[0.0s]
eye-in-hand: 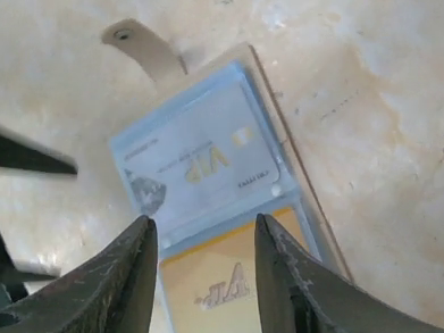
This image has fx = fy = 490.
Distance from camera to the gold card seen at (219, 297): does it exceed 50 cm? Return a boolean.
false

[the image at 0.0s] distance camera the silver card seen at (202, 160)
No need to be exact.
Depth: 26 cm.

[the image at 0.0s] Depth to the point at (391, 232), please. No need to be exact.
The point at (391, 232) sits about 22 cm away.

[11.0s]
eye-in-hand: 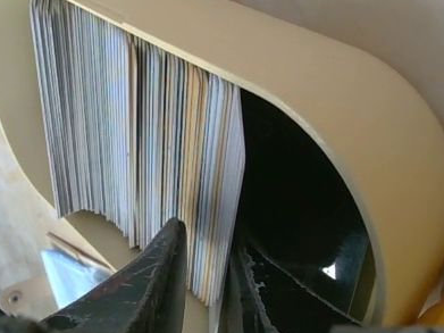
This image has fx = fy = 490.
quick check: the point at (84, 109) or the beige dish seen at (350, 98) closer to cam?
The closer one is the beige dish seen at (350, 98).

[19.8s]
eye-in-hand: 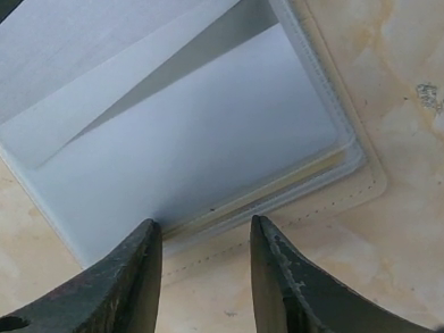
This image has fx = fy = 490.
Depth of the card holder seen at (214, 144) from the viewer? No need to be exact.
The camera is 14 cm from the card holder seen at (214, 144).

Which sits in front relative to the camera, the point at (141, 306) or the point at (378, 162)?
The point at (141, 306) is nearer the lens.

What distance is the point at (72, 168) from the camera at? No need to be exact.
It's roughly 15 cm from the lens.

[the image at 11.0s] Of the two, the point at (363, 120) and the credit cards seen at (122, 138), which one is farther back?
Farther: the credit cards seen at (122, 138)

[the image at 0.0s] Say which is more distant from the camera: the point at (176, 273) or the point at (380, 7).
The point at (176, 273) is more distant.

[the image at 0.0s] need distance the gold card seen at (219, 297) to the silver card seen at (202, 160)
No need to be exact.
Around 7 cm.

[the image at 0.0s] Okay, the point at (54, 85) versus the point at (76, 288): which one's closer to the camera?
The point at (76, 288), by the look of it.

